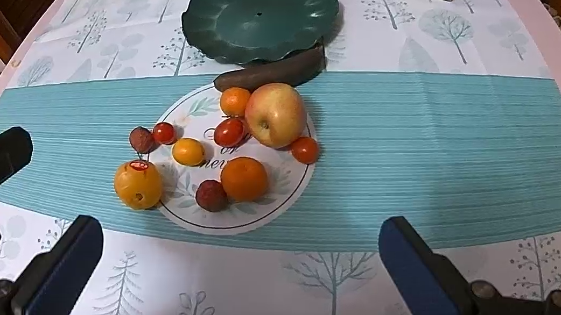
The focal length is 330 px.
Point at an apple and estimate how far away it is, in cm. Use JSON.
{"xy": [275, 114], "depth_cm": 31.5}
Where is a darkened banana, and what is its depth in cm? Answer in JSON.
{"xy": [278, 71], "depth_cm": 39.1}
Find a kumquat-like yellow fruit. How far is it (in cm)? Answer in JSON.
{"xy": [188, 151], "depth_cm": 35.3}
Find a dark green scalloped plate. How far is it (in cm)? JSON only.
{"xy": [262, 18], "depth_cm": 49.2}
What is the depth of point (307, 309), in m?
0.26
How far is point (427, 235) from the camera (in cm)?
27.1
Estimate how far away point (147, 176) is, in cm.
32.4
